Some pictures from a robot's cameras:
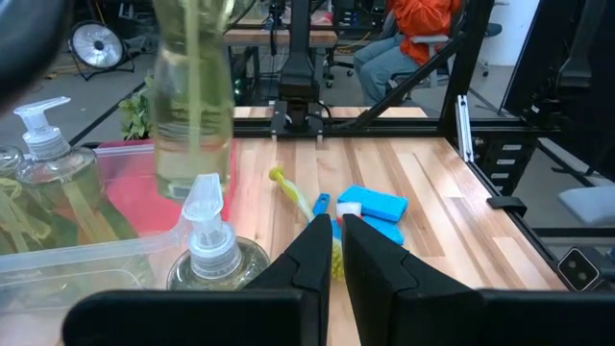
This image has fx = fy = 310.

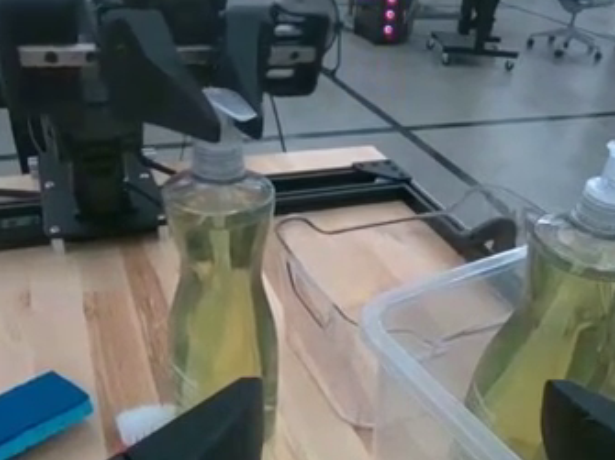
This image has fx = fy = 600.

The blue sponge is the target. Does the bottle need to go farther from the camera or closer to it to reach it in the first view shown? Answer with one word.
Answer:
Farther
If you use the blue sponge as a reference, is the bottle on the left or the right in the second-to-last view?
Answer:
Left
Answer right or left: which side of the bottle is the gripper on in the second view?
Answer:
Right
